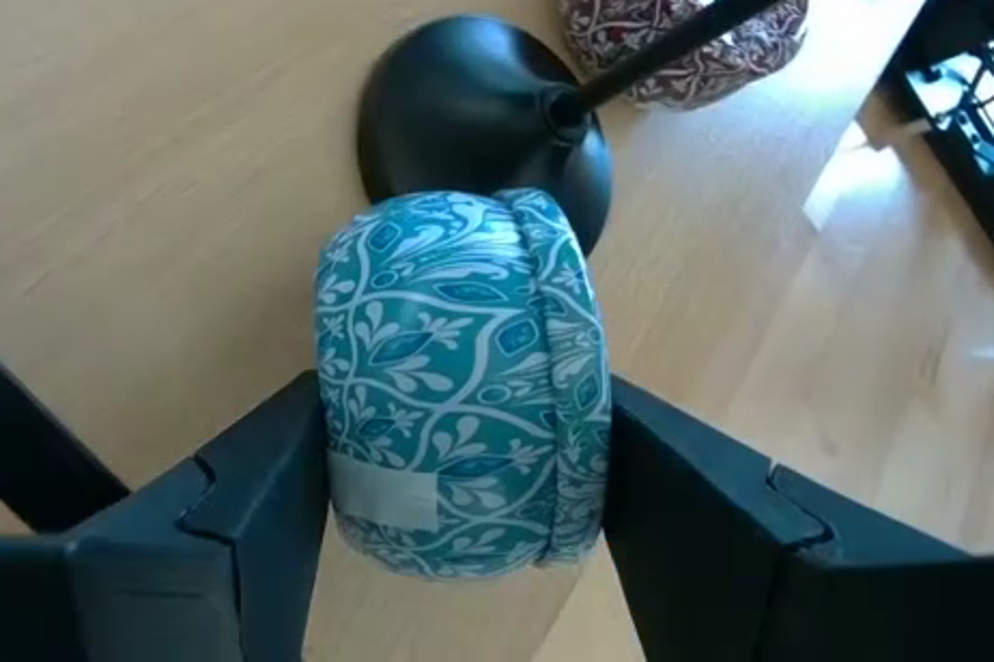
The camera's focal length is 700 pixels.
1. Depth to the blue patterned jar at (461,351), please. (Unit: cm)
Approx. 8.8 cm.
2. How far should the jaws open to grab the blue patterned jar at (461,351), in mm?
Approx. 37 mm.
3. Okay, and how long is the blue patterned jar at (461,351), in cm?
Approx. 5.4 cm.
